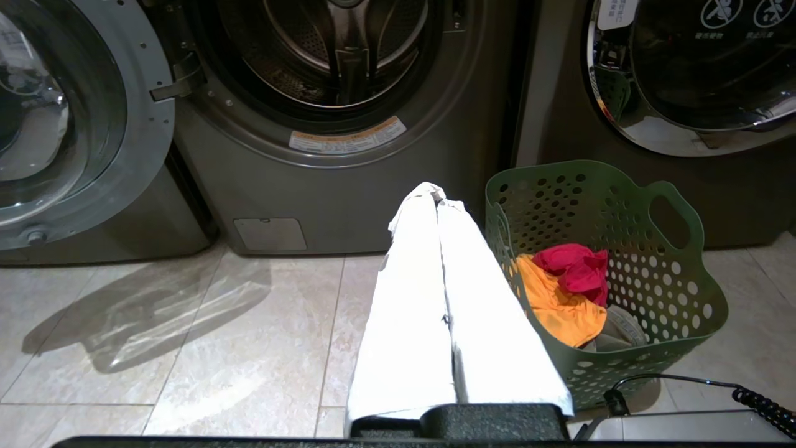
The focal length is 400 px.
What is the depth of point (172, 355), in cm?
85.8
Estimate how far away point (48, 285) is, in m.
1.016
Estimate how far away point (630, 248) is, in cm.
71.6
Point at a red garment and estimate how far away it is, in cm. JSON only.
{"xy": [570, 262], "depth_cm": 75.8}
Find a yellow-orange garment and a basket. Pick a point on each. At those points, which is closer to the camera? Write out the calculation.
Yellow-orange garment: pixel (570, 316), depth ≈ 73.6 cm
Basket: pixel (573, 201), depth ≈ 81.7 cm
Compare the depths: 73.6 < 81.7
Answer: yellow-orange garment
